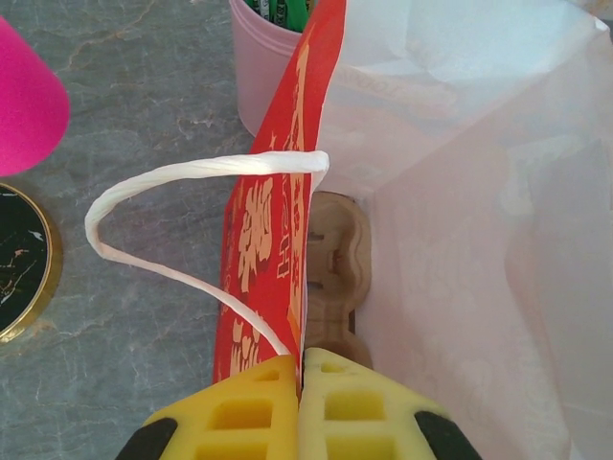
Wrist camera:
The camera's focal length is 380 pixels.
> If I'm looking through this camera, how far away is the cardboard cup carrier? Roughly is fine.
13 inches.
